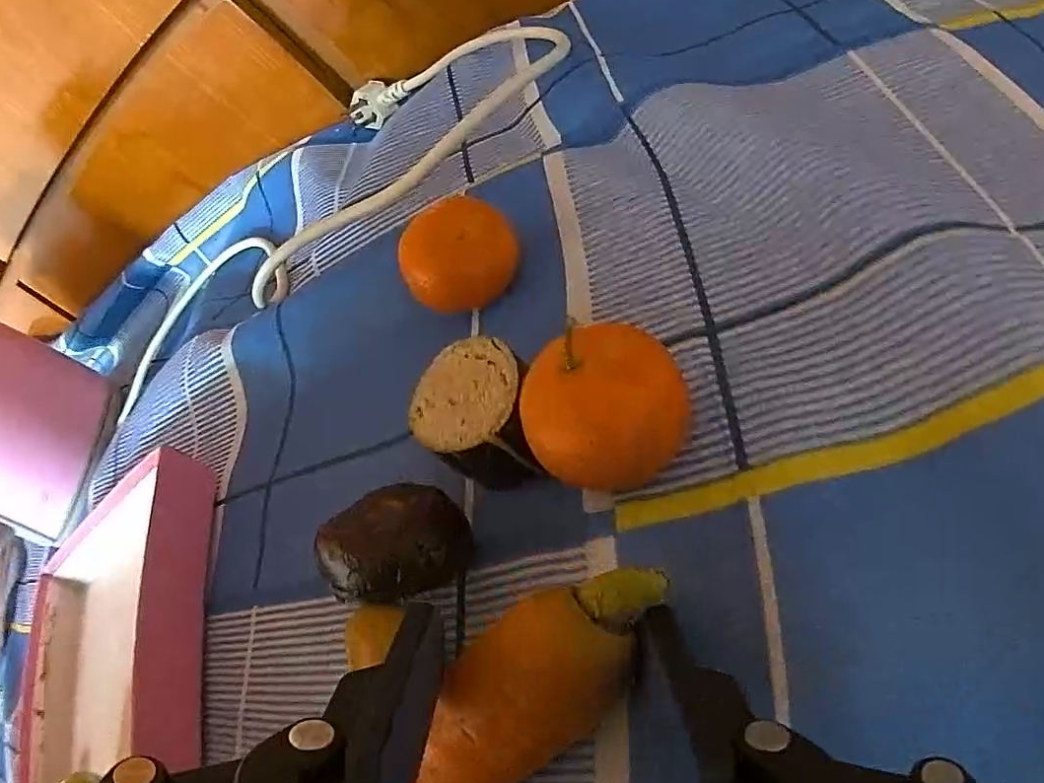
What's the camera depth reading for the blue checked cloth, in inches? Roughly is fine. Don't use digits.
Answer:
Five inches.
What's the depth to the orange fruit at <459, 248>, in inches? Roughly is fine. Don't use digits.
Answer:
Seven inches.
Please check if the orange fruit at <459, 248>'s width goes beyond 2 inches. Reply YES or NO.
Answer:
NO.
